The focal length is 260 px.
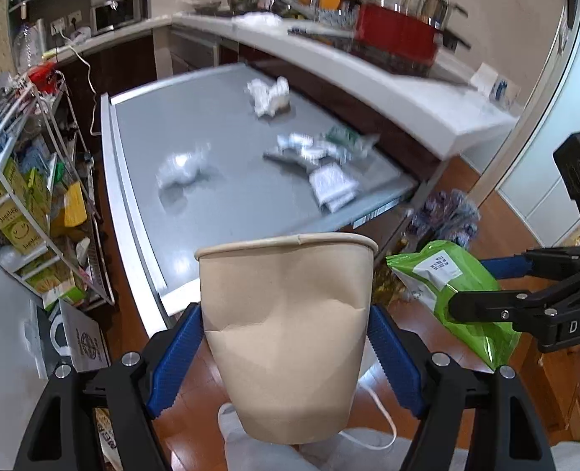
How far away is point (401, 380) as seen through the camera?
0.071m

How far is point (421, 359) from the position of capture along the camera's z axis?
0.232 feet

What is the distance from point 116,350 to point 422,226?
4.208 ft

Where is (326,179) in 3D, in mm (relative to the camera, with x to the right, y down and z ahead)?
(43, -65, 290)

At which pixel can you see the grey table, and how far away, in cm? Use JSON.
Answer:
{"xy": [211, 205], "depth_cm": 28.0}

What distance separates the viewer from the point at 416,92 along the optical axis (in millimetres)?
296

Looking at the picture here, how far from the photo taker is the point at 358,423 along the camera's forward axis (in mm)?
718

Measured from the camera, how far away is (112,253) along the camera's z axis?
964 millimetres

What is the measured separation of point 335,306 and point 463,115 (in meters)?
0.375

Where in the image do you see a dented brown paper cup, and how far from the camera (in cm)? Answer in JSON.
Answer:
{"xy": [287, 331], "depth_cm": 9.5}

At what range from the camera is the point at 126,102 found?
429 mm

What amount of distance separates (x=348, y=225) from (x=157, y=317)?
0.720ft

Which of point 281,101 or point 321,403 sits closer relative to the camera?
point 321,403

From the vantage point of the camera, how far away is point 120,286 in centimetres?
88.8

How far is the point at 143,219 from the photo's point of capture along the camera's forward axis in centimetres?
25.8

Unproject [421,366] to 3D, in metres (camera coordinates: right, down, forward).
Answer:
(0.043, 0.042, 0.068)

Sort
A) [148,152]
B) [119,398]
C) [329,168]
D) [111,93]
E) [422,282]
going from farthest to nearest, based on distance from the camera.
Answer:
[111,93] > [148,152] > [329,168] > [422,282] > [119,398]

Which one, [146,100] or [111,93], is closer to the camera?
[146,100]

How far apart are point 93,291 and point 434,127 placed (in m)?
0.997

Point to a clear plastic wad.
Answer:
(181, 167)

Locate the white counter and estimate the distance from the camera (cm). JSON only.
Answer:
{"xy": [413, 97], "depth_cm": 27.5}
